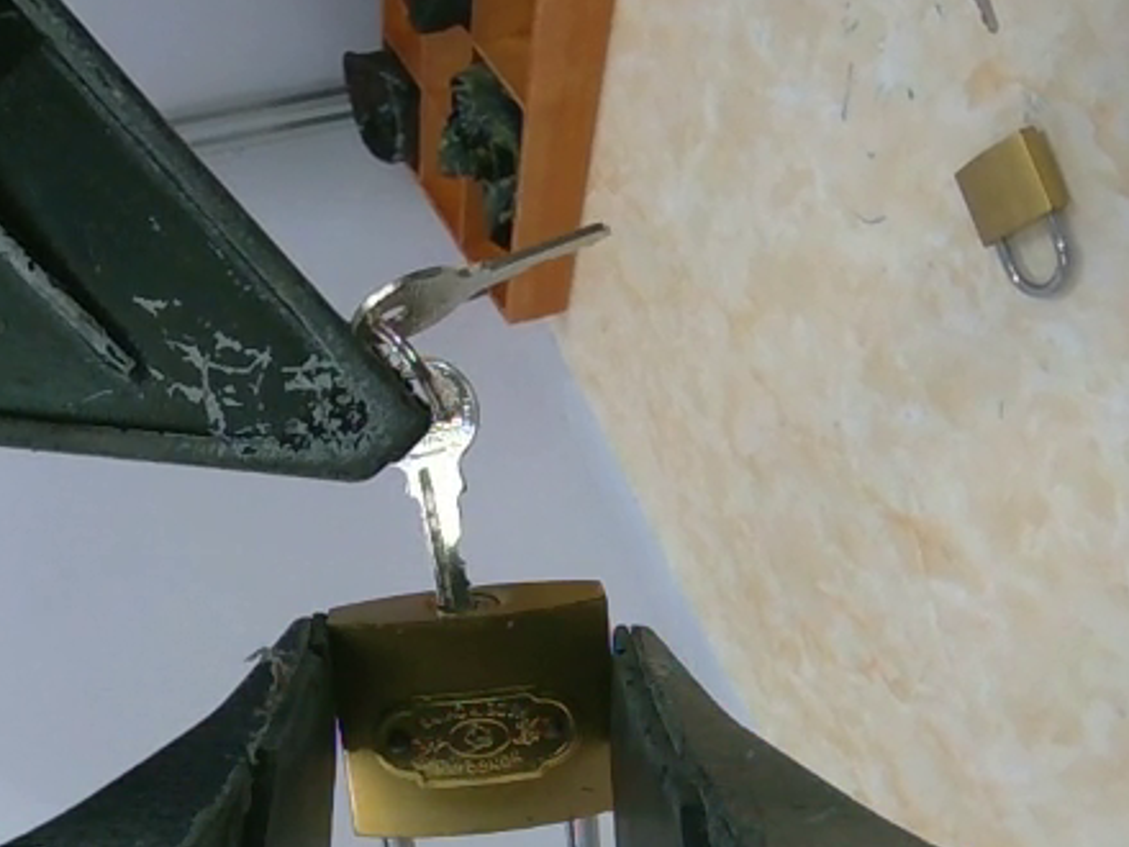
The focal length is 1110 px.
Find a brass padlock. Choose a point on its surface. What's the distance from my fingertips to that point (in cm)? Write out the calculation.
Where the fingertips would meet: pixel (480, 658), depth ≈ 14.9 cm
Brass padlock: pixel (1009, 180), depth ≈ 39.9 cm
Ahead = object depth - fingertip depth = 39.9 - 14.9 = 25.0 cm
Right of the fingertips ≈ 19.2 cm
Down from the fingertips ≈ -14.0 cm
Distance = √(ahead² + right² + down²) = √(25.0² + 19.2² + (-14.0)²) = 34.5 cm
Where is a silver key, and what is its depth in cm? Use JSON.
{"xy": [427, 468], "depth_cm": 13.9}
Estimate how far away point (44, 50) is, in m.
0.130
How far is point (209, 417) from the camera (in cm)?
13.4
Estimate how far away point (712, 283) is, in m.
0.625
